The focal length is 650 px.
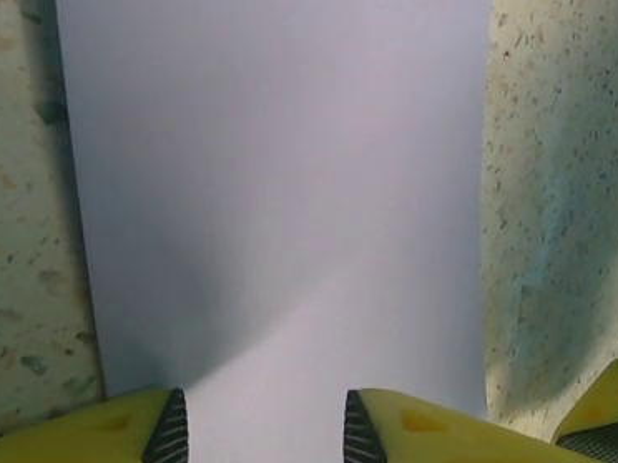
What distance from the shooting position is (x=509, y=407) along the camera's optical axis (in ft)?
0.644

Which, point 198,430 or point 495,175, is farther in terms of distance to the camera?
point 495,175

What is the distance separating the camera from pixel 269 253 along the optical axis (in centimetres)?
10.4

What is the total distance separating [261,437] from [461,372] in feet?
0.228

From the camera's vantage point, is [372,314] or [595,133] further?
[595,133]

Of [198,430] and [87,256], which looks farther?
[198,430]

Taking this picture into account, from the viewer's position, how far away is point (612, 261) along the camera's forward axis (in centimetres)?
23.9

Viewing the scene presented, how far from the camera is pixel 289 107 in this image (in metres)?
0.099

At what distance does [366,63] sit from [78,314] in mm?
63

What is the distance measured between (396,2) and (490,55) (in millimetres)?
38

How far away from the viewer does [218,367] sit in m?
0.101

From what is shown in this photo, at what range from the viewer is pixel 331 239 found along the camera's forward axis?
11.5 cm

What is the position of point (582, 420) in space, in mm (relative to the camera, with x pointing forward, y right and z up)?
(183, 73, -50)

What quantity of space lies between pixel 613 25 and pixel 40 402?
184 millimetres

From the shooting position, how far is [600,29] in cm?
18.4

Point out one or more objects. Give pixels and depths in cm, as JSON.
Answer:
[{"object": "paper", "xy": [274, 118], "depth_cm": 9.7}]

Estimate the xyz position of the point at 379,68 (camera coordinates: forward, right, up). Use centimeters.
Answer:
(11.3, 1.2, 2.9)

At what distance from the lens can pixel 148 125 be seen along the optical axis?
3.19 inches
